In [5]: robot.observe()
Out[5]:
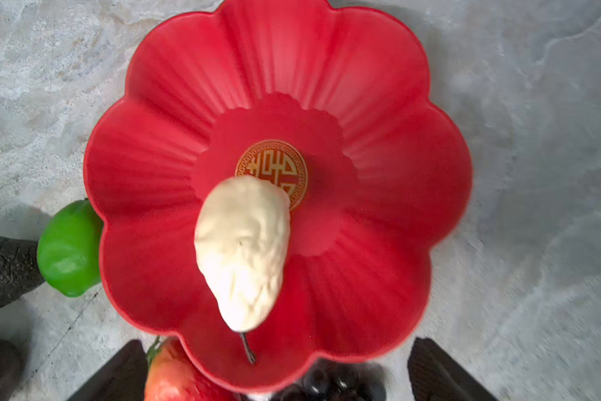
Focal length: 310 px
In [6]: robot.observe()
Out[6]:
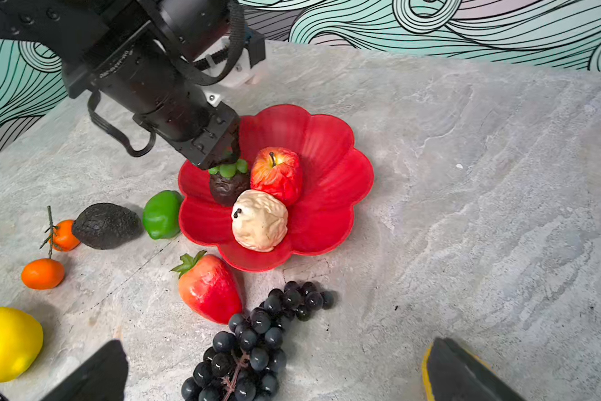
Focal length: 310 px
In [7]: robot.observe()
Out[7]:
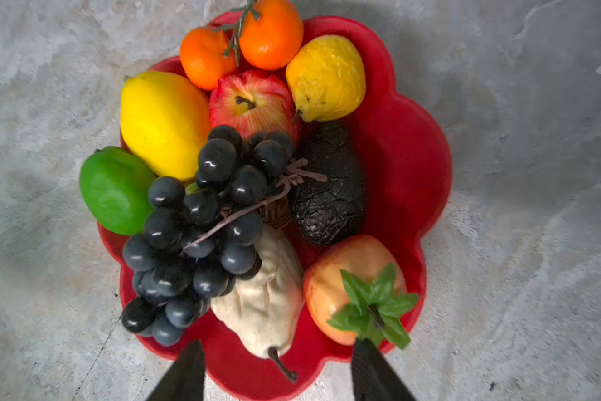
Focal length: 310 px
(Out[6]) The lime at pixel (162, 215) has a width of 4.5 centimeters.
